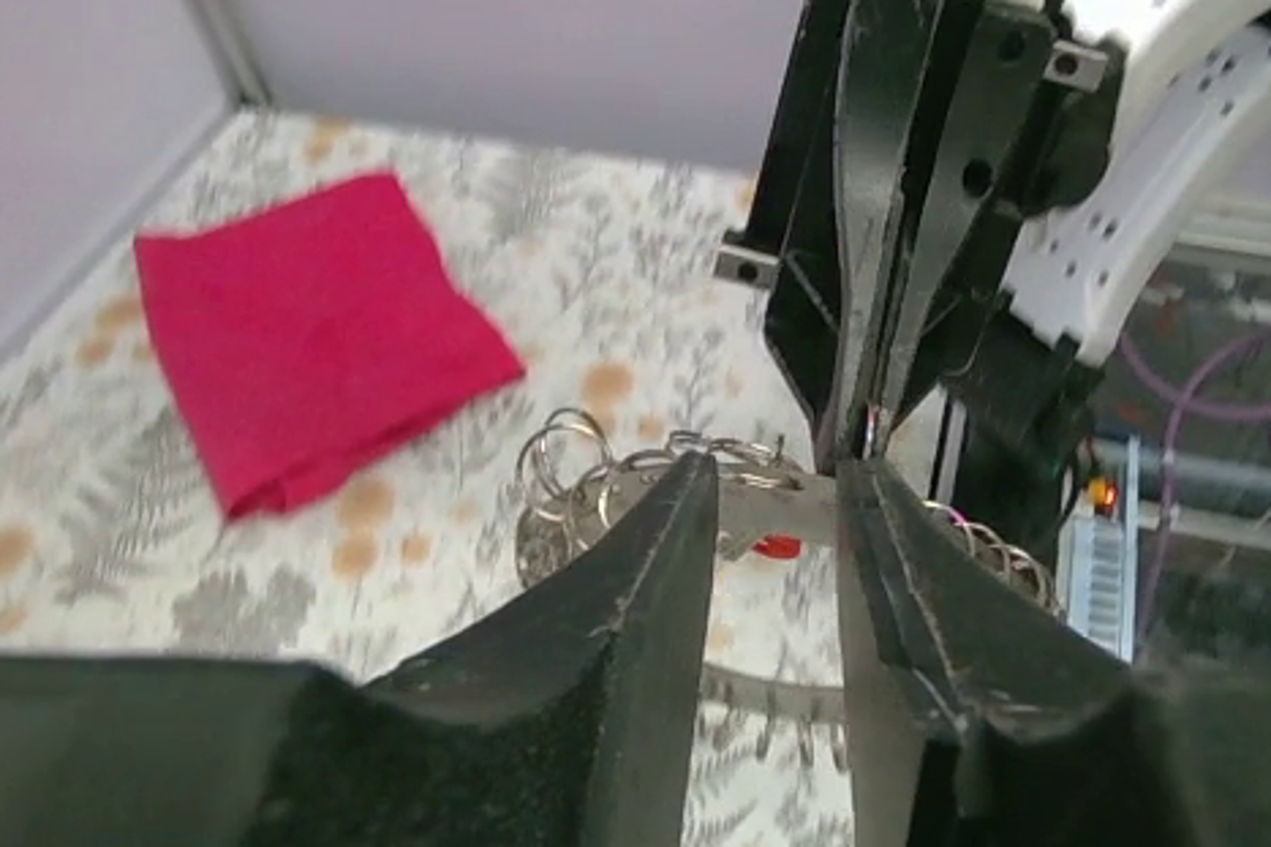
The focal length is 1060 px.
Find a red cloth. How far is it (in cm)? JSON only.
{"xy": [314, 333], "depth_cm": 78.3}
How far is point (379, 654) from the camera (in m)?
0.635
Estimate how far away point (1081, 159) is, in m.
0.403
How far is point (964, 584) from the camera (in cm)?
9.6
